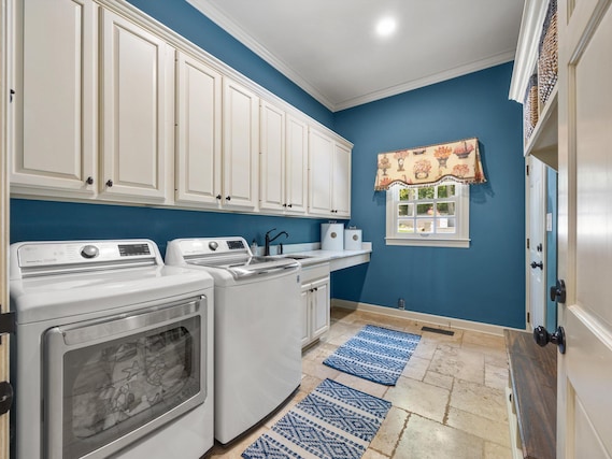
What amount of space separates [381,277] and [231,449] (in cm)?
271

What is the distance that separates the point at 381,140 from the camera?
378 cm

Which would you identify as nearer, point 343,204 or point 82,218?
point 82,218

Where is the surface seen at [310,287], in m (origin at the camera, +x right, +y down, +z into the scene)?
(0.05, 0.55, 2.57)

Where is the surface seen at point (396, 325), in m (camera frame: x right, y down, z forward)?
(1.14, 1.20, 3.37)

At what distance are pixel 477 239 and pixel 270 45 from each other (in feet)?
10.4

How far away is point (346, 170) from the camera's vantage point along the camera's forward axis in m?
3.94

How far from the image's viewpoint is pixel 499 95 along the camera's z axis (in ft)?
9.66

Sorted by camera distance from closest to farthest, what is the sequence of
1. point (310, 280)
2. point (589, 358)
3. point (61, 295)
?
point (589, 358) → point (61, 295) → point (310, 280)

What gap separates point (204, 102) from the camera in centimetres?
207

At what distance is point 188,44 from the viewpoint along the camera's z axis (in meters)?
1.95

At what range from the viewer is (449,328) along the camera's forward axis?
3213 mm

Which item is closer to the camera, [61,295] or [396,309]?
[61,295]

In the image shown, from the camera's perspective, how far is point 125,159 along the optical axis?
1656 millimetres

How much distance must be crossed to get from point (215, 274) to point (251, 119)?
1493 mm

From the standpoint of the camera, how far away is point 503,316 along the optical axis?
9.59ft

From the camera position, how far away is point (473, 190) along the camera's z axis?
10.2ft

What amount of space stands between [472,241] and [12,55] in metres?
3.86

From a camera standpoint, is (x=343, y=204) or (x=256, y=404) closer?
(x=256, y=404)

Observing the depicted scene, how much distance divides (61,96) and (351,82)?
3.08 metres

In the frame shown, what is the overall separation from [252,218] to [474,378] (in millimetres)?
2444

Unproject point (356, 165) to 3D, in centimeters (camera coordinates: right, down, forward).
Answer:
(77, -96, 404)

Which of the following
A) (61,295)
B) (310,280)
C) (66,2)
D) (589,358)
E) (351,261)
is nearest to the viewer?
(589,358)
